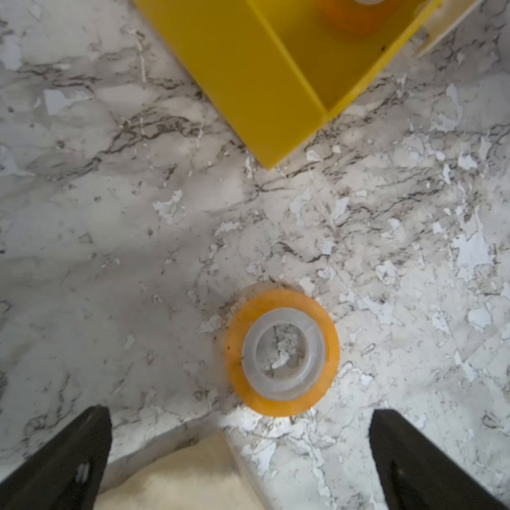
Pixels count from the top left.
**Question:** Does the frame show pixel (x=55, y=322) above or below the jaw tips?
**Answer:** Above.

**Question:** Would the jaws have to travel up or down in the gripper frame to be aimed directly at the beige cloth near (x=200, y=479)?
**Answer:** Down.

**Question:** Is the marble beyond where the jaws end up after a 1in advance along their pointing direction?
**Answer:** Yes.

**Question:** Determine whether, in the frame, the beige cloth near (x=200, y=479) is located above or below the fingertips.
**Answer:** Below.

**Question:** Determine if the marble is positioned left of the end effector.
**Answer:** Yes.

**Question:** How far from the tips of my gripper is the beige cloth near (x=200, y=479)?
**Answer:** 1.8in.

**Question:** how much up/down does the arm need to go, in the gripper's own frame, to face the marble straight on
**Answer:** Up: 1.9in.

